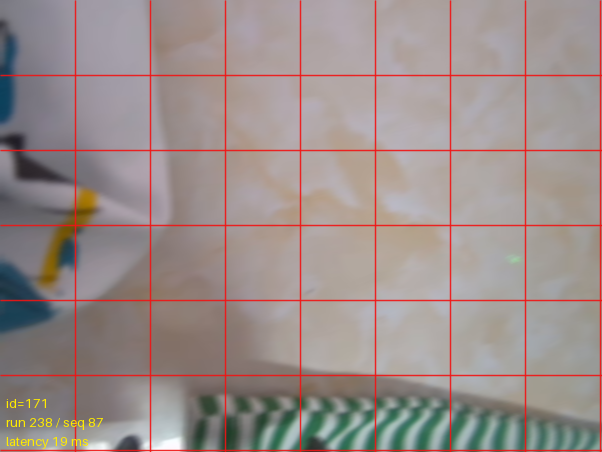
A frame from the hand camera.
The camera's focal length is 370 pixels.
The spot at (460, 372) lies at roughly 14.0 cm from the camera.
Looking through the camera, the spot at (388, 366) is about 12.8 cm away.
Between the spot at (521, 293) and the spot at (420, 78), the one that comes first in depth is the spot at (420, 78).
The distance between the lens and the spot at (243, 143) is 10.1 cm.
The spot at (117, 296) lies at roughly 9.1 cm from the camera.
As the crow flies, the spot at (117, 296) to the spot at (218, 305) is 2.8 cm.
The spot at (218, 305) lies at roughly 10.3 cm from the camera.
